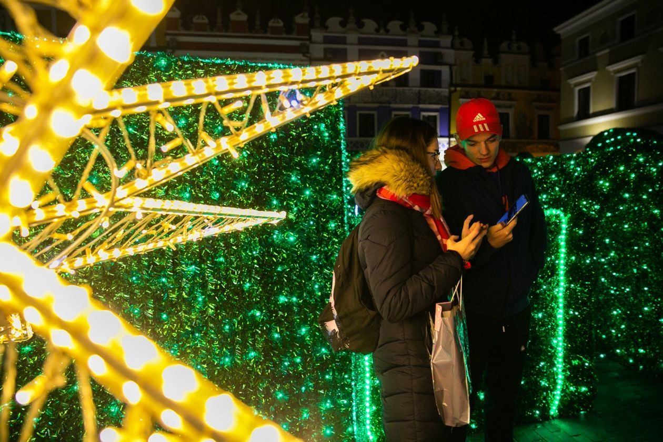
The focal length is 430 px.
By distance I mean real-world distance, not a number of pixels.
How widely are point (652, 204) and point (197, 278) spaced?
15.2 ft

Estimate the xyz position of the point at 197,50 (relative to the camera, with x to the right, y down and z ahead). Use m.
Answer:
(-6.43, -8.18, 20.78)

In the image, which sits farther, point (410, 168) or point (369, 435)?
point (369, 435)

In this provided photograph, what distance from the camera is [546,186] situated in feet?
12.7

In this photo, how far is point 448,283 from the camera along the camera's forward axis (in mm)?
1842

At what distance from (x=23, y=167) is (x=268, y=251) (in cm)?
240

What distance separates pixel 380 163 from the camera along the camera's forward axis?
192 cm

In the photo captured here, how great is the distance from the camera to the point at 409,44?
24219mm

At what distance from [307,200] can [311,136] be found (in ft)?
1.47

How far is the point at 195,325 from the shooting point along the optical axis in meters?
2.77

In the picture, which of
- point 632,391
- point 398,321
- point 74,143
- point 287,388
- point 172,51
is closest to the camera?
point 398,321

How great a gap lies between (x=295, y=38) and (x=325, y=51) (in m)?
2.15

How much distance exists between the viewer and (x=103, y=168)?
2.53 m

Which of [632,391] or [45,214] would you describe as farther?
[632,391]

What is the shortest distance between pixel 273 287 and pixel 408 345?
127 centimetres

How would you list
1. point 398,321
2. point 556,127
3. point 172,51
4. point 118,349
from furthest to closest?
point 556,127
point 172,51
point 398,321
point 118,349

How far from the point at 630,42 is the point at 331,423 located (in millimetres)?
21489

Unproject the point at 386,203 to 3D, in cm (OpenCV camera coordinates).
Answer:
(24, -8, 188)

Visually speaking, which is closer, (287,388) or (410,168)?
(410,168)

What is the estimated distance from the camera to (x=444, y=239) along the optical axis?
6.59 ft

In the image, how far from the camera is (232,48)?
68.8 ft

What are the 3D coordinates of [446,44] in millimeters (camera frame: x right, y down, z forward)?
(6492, -9893, 24312)

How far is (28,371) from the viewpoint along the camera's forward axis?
2.43 m
